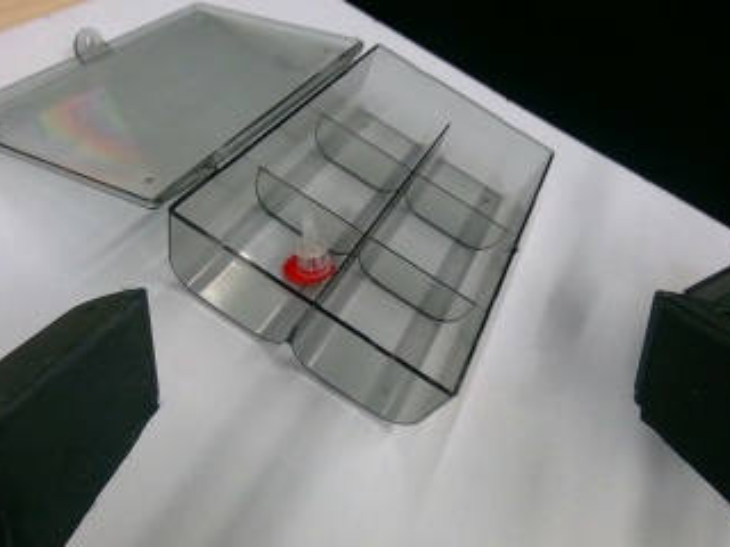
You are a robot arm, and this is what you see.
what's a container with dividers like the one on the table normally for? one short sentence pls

It's normally used for storing and sorting small items in separate compartments.

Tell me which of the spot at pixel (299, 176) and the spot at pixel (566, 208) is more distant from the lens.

the spot at pixel (566, 208)

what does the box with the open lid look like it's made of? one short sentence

It looks like it's made of transparent grey-tinted plastic.

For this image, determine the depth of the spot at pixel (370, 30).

38.4 centimetres

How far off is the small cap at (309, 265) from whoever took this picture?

22.7 centimetres

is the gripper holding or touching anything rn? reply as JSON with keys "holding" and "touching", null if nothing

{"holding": null, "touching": null}

